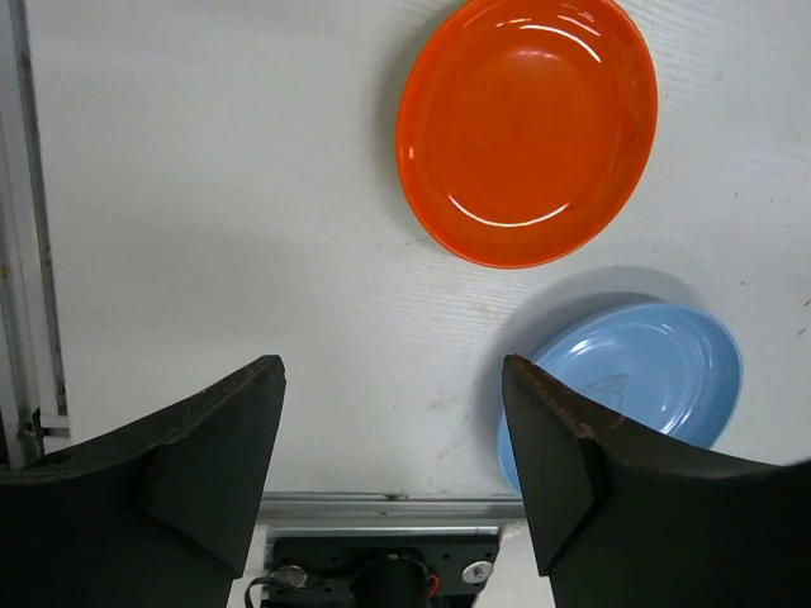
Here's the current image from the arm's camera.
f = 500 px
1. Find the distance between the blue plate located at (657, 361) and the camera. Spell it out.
thirty-eight centimetres
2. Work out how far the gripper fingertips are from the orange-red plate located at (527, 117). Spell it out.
twenty centimetres
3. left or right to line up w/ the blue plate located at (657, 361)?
right
